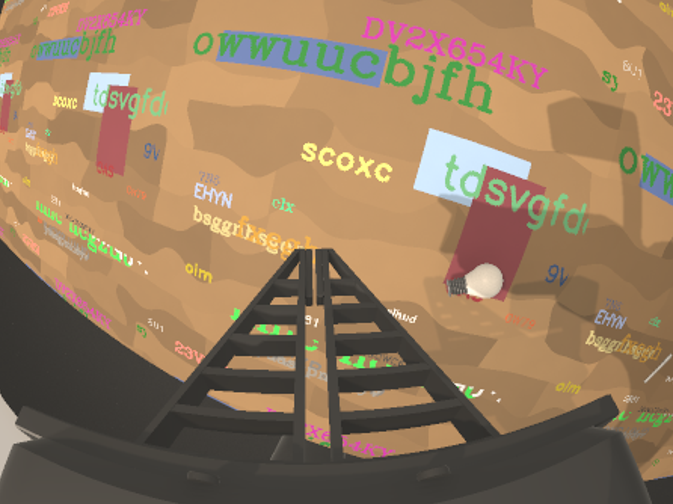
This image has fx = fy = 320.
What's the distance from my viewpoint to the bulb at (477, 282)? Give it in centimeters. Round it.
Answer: 19 cm
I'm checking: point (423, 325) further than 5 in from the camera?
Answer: Yes
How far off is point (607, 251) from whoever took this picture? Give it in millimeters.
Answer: 179 mm
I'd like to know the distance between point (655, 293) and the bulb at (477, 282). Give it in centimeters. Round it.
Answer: 18 cm
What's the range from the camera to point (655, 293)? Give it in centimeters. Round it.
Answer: 18 cm
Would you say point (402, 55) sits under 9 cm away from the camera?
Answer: No
